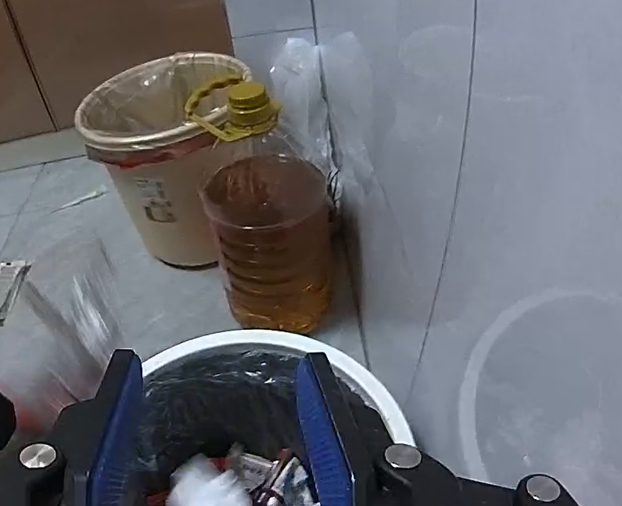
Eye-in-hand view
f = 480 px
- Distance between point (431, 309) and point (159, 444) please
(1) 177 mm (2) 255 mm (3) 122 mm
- (2) 255 mm
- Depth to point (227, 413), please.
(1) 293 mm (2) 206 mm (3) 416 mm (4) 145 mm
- (3) 416 mm
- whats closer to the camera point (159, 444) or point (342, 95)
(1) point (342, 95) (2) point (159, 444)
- (2) point (159, 444)
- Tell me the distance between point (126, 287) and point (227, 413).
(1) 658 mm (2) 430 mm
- (2) 430 mm
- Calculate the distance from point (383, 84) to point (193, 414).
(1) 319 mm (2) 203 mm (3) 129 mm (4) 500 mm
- (1) 319 mm
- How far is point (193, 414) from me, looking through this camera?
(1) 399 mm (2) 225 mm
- (1) 399 mm
